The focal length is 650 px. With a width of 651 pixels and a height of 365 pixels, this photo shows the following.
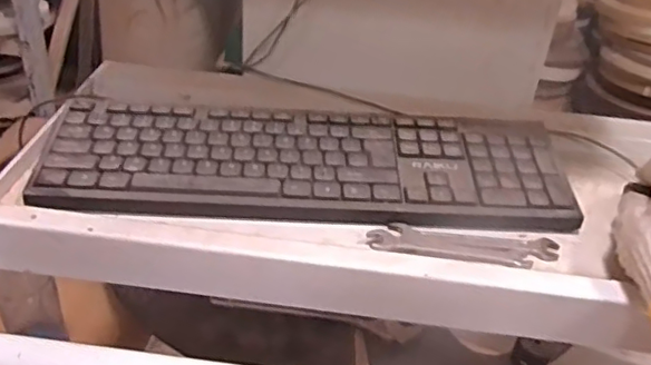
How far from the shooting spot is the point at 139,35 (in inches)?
80.31

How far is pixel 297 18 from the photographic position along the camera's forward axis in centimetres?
61.1

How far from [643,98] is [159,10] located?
143.6 cm

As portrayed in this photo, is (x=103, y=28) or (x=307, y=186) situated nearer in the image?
(x=307, y=186)

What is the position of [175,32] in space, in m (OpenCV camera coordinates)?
(-0.470, -0.470, 2.027)

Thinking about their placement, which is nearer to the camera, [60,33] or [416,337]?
[416,337]

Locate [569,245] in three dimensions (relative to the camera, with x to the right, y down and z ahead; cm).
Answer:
(18.8, 4.9, 50.0)

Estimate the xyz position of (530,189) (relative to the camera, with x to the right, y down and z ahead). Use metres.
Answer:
(0.164, 0.006, 0.519)

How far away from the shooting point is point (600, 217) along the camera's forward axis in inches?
21.38

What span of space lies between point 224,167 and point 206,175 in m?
0.02

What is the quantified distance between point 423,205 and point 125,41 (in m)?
1.77

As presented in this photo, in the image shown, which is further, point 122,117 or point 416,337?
point 416,337

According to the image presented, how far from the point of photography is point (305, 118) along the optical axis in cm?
57.0

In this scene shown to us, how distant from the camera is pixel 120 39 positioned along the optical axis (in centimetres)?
206.9

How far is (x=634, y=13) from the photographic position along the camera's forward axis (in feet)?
5.85

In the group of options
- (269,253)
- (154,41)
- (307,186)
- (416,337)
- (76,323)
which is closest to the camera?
(269,253)

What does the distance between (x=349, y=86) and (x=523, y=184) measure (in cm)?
22.0

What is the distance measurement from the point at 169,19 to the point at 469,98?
1.55m

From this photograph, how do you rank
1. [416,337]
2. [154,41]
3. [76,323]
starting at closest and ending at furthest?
[416,337], [76,323], [154,41]

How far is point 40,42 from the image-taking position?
210.9cm

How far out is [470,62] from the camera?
0.64 meters

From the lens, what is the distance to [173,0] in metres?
1.97

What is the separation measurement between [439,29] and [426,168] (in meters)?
0.17
